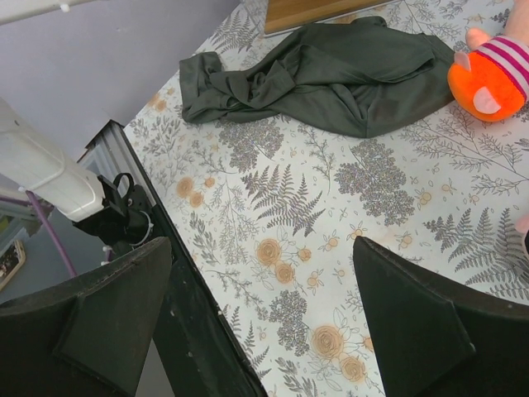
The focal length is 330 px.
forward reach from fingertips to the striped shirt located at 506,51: 26.5 cm
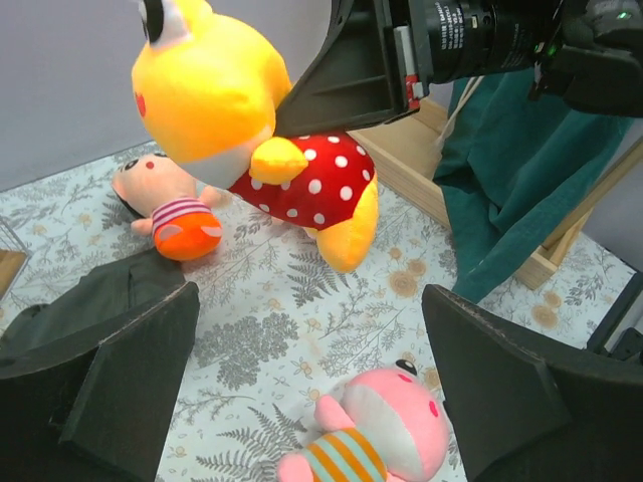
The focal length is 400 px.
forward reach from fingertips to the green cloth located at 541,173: 28.2 cm
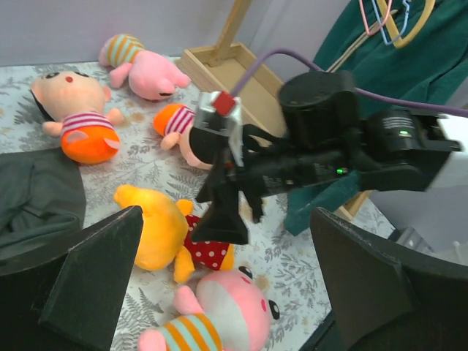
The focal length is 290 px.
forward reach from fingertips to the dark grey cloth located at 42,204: 15.3 cm
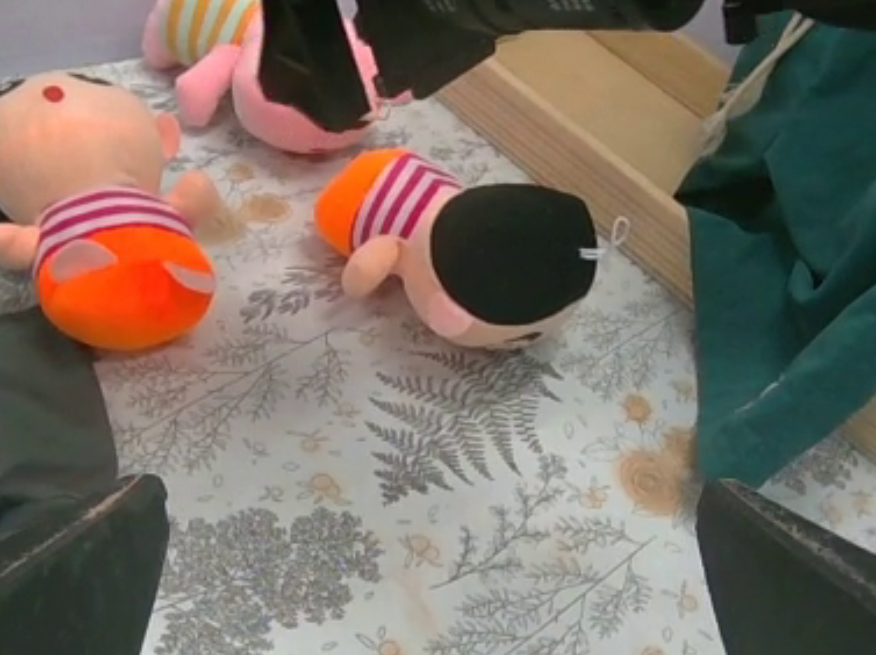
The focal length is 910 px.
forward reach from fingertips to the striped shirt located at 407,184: 35.1 cm
